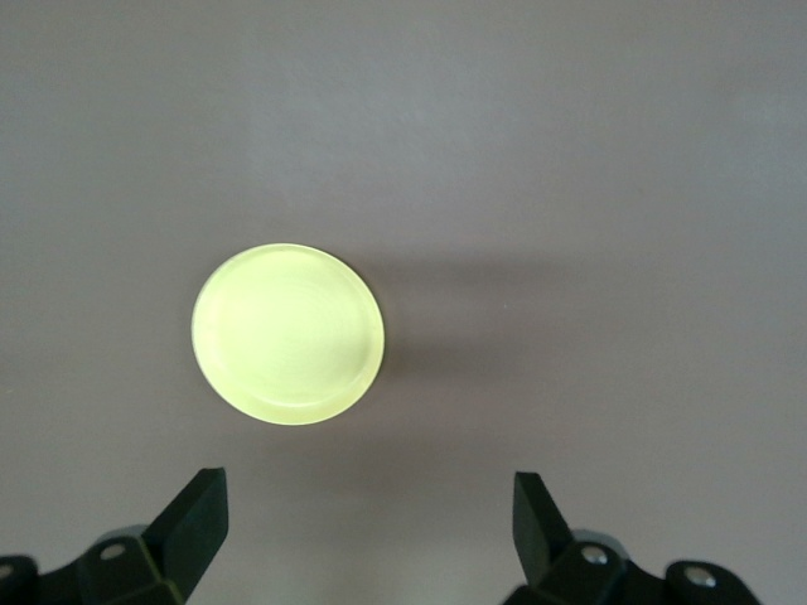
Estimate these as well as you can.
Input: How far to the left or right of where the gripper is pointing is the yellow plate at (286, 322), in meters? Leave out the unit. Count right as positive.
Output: -0.105
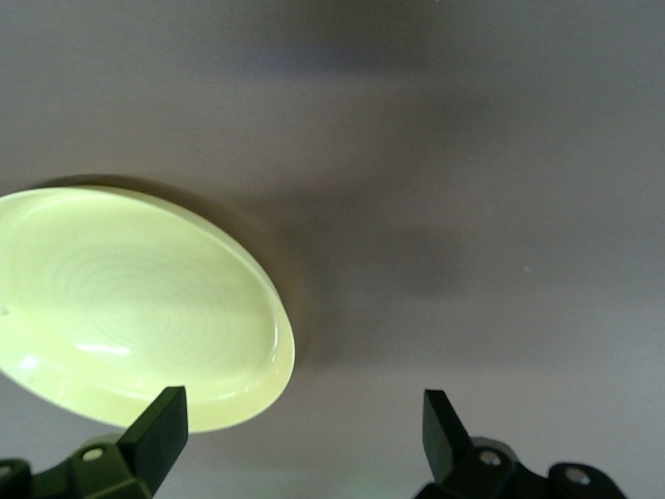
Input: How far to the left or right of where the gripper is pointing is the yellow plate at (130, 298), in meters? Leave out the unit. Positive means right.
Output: -0.105
